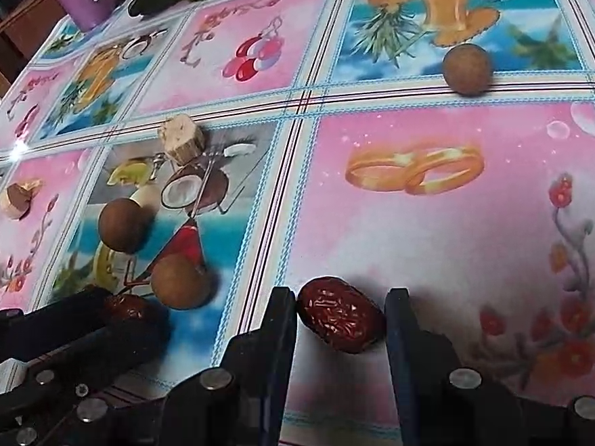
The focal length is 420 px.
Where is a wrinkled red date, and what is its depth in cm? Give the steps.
Position in the image: (331, 306)
Edges: (303, 285), (374, 342)
Size in the image = sqrt((374 - 303)^2 + (342 - 285)^2) = 91 px
Actual size: about 2.7 cm
Distance from the camera = focal length * actual size / size in the image = 420 * 2.7 / 91 = 12.5 cm
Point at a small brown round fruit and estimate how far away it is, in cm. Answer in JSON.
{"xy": [466, 65], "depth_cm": 15.7}
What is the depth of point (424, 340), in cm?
9.3
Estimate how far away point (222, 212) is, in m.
0.178
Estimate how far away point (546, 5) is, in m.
0.195
